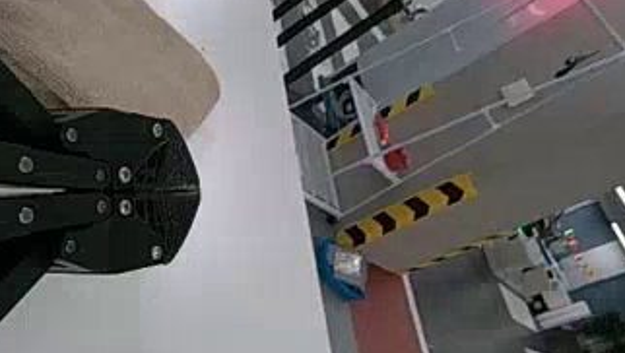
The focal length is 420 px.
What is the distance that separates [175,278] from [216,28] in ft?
1.111

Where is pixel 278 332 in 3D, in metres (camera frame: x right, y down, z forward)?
(-0.029, 0.135, 0.363)

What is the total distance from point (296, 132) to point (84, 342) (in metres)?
2.129

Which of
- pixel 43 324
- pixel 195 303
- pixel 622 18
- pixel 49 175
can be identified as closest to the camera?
pixel 49 175

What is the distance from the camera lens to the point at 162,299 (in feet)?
0.940

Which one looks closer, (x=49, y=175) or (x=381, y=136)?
(x=49, y=175)

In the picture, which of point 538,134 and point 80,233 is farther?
point 538,134

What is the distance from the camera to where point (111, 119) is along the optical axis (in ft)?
0.538

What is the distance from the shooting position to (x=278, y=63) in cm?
62.4

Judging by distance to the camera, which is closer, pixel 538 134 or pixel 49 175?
pixel 49 175

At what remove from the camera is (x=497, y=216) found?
231.3 centimetres

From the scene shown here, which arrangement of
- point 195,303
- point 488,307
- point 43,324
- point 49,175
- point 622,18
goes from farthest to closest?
point 488,307 > point 622,18 > point 195,303 > point 43,324 > point 49,175

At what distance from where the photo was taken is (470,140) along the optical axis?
195.1 cm

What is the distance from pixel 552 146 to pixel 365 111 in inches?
35.38

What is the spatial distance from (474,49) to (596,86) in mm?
685

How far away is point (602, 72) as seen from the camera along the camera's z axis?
180.0 cm

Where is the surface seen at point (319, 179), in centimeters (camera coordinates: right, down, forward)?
(4.1, 1.7, 233.0)

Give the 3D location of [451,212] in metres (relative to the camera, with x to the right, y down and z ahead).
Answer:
(0.738, 0.191, 2.190)

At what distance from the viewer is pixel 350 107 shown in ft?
8.935

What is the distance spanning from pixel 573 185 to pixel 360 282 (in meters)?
1.247

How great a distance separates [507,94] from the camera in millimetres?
2034

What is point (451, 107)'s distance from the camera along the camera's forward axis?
7.279 ft

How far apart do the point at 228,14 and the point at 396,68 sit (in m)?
2.140
